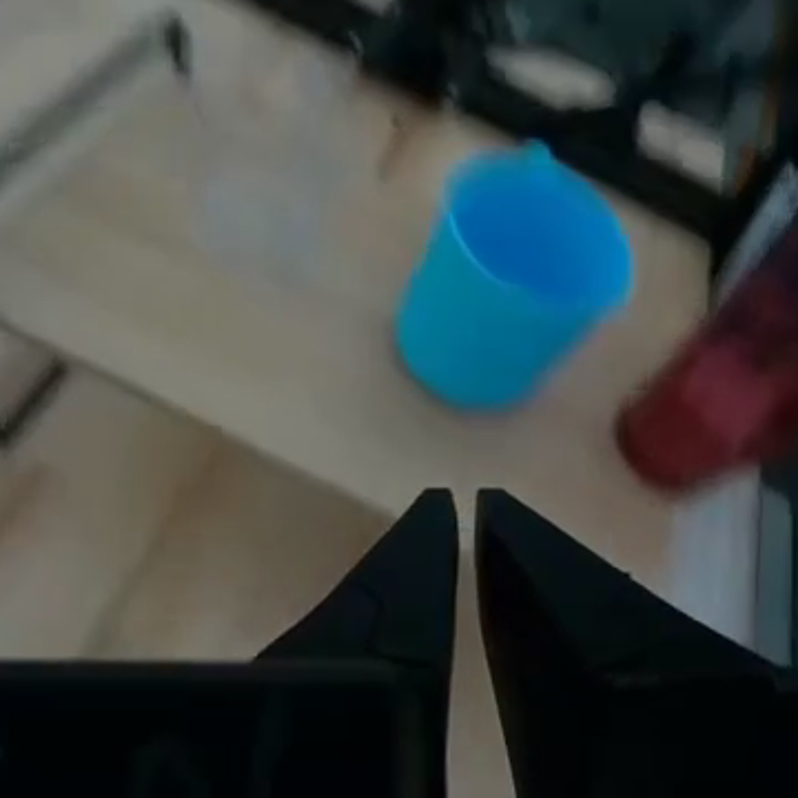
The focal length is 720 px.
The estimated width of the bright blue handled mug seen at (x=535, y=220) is 7.9 centimetres.
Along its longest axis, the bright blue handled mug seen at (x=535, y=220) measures 11.7 centimetres.
